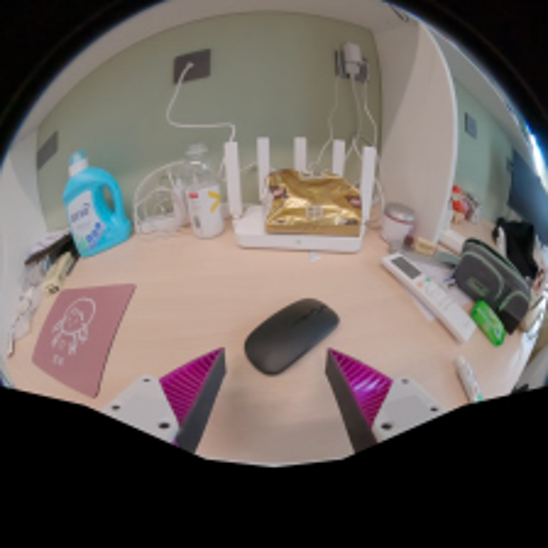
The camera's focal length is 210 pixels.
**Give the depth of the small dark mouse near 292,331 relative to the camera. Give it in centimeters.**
Depth: 20.9 centimeters.

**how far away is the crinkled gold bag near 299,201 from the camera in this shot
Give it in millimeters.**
The depth is 327 millimeters.

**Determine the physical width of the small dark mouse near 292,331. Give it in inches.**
roughly 2.0 inches

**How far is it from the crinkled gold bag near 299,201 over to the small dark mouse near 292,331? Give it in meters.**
They're about 0.210 meters apart.

